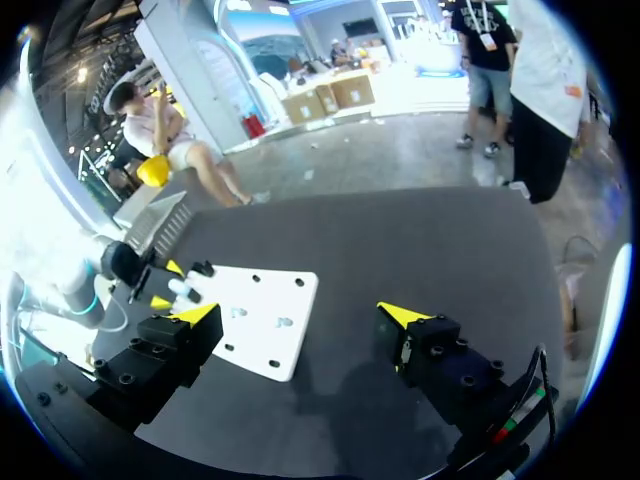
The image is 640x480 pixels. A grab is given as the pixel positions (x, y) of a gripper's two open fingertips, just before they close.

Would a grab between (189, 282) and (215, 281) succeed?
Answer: No

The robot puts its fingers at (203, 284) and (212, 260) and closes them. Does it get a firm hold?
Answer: Yes

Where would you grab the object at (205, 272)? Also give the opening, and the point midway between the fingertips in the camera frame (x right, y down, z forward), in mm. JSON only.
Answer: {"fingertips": [[203, 282], [212, 261]], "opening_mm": 50, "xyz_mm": [-198, 77, 385]}

